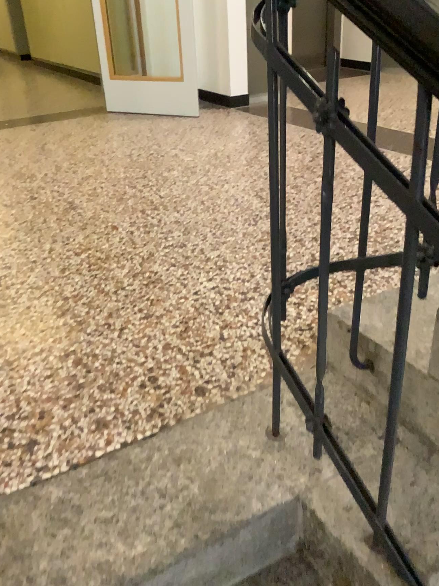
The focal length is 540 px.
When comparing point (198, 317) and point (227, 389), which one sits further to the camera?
point (198, 317)

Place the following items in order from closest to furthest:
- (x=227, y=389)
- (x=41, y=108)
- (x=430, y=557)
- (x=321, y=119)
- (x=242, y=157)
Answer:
(x=321, y=119) → (x=430, y=557) → (x=227, y=389) → (x=242, y=157) → (x=41, y=108)

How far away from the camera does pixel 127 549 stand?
3.14ft

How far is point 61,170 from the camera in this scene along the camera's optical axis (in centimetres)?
319

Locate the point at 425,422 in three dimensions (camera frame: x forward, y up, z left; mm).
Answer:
(1120, -263, -420)

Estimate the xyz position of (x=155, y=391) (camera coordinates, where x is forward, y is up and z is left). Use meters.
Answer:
(1.35, -0.24, 0.16)

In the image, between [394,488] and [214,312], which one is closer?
[394,488]

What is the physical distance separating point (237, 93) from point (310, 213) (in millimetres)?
2473

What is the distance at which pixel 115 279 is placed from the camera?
1897 mm

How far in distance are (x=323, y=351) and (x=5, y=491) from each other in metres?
0.69

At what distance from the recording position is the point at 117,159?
10.9ft

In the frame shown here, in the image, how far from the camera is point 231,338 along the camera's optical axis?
1552mm

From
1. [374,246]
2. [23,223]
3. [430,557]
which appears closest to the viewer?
[430,557]

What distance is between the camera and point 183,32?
4.00m

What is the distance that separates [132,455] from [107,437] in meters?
0.09

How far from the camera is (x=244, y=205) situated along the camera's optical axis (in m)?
2.48

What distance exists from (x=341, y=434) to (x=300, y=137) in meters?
2.88

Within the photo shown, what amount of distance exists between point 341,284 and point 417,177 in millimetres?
993

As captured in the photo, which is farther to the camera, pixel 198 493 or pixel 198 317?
pixel 198 317

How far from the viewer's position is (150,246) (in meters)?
2.13

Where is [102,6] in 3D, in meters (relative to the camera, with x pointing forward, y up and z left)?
(4.31, 2.30, 0.94)

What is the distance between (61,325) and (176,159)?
1.86 m

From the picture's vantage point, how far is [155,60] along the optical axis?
15.1 feet
